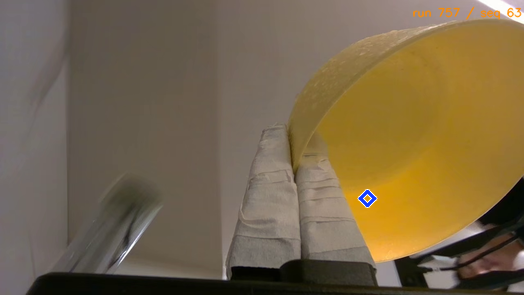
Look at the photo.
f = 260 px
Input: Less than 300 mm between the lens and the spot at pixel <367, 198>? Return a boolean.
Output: True
